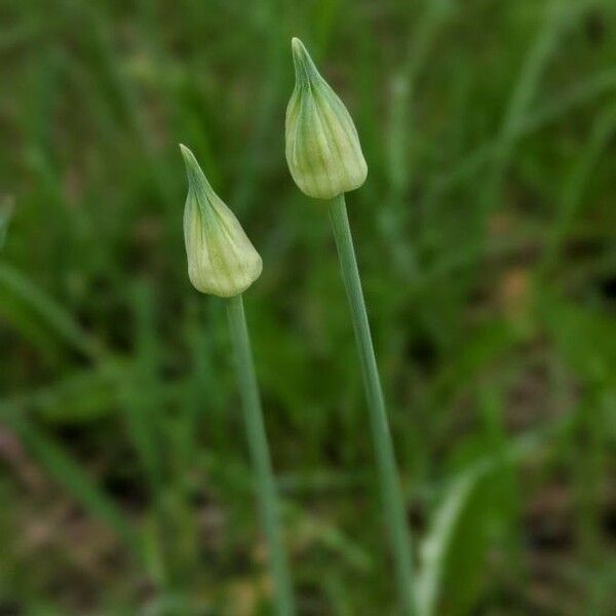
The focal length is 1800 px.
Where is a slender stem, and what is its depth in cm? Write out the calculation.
Position in the image: (376, 408)
Edge pixels: (339, 195), (410, 614)
Apparent size = √((410 − 339)² + (614 − 195)²) = 425 px
True size ≈ 6.8 cm
Depth = focal length × true size / apparent size = 1800 × 6.8 / 425 = 28.8 cm
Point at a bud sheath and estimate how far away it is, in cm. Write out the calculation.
Position in the image: (320, 135)
Edge pixels: (296, 38), (335, 196)
Apparent size = √((335 − 296)² + (196 − 38)²) = 163 px
True size ≈ 2.4 cm
Depth = focal length × true size / apparent size = 1800 × 2.4 / 163 = 26.5 cm
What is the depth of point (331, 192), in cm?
26.4
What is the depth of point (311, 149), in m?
0.266
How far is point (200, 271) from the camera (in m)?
0.273
